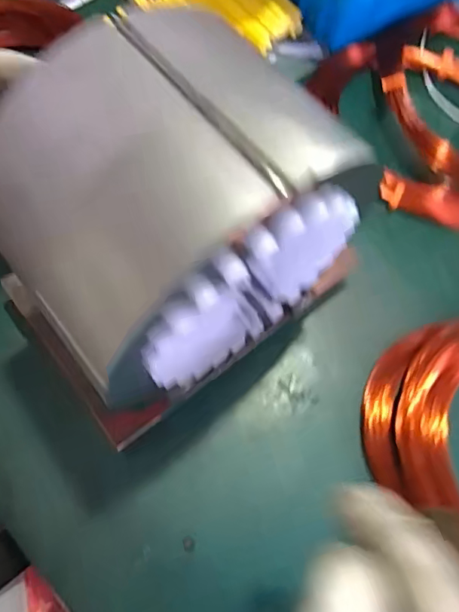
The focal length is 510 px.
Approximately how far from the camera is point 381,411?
1.091ft

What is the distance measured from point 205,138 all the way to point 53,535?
0.25m

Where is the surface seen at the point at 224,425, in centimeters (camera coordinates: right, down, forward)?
(-0.3, 7.6, 33.6)

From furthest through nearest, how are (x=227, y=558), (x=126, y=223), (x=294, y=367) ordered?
(x=294, y=367)
(x=227, y=558)
(x=126, y=223)

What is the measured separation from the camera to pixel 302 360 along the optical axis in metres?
0.35

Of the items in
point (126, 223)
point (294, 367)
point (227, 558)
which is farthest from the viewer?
point (294, 367)

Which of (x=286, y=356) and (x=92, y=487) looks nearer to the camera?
(x=92, y=487)

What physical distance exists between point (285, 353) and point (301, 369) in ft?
0.05

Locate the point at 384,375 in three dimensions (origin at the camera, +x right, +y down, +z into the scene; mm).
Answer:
(104, 45, 340)

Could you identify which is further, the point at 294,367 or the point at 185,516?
the point at 294,367

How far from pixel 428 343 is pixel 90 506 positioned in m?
0.23

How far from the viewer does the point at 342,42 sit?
44.2cm

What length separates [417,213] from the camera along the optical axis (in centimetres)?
39.0

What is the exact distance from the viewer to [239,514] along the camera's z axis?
311 millimetres

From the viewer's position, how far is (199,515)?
1.024ft

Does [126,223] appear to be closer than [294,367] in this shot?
Yes

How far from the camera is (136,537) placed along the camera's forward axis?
306 mm

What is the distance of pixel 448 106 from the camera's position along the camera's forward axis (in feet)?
1.46

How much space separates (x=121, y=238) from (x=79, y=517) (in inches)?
8.06

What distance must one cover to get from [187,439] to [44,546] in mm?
98

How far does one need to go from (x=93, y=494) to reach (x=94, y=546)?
2.8 centimetres

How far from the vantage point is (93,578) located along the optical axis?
0.974 feet

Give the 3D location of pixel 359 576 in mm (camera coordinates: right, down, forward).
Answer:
(37, 76, 148)
